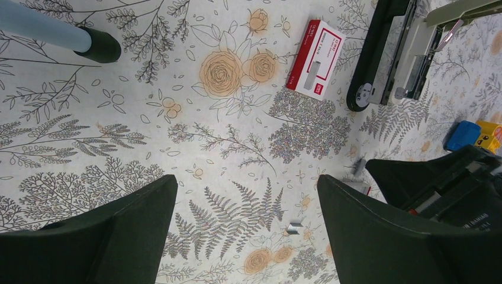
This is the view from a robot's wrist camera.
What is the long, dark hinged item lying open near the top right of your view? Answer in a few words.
An open stapler
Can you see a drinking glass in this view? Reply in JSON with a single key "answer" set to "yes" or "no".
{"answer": "no"}
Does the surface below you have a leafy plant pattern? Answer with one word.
Yes
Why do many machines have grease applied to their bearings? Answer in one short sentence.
Grease reduces friction and wear between the moving parts.
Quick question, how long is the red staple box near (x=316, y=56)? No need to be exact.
7 centimeters
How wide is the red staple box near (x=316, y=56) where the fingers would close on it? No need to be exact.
4 centimeters
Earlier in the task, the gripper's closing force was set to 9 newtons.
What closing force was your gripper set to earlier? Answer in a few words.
9 newtons
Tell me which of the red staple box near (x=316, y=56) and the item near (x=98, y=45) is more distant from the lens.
the red staple box
